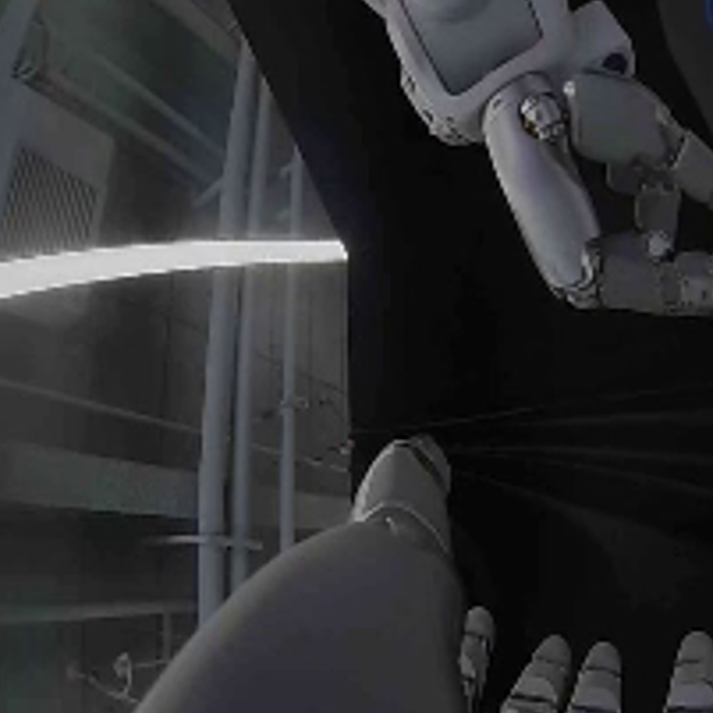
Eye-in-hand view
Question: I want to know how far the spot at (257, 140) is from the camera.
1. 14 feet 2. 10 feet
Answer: 2

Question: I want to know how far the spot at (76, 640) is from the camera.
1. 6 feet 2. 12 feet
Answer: 1

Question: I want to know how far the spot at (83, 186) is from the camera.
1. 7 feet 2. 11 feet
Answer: 1

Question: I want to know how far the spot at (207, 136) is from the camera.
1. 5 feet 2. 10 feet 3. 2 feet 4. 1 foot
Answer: 2

